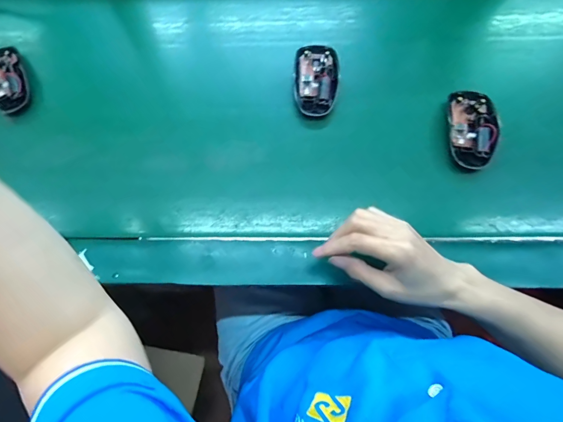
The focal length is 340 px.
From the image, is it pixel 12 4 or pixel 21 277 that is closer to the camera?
pixel 21 277

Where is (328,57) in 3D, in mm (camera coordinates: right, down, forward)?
(62, -208, 466)

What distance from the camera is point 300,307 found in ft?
1.77

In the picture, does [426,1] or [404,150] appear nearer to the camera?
[426,1]

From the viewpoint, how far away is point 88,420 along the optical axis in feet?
0.59

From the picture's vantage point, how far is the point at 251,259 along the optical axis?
0.41m

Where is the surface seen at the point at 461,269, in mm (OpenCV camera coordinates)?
(175, 58, 347)

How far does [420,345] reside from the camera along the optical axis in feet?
0.95

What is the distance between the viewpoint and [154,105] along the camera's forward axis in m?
0.47

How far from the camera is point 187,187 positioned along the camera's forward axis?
456mm

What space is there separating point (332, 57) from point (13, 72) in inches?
17.26

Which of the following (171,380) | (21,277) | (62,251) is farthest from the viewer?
(171,380)

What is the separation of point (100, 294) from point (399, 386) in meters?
0.24

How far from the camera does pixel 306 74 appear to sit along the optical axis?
1.507ft

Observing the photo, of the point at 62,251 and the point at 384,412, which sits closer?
the point at 384,412

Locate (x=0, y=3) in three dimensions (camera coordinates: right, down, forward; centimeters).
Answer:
(-43.1, -31.8, 49.1)

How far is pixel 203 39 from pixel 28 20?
0.27 m

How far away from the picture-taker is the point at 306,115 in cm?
44.4

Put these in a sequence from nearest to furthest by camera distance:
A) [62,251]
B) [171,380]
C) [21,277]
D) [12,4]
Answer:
[21,277], [62,251], [12,4], [171,380]

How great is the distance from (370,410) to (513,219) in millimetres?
714

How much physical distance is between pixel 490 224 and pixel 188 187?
680 mm

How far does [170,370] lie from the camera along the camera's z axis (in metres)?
0.71

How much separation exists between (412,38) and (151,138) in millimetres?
424
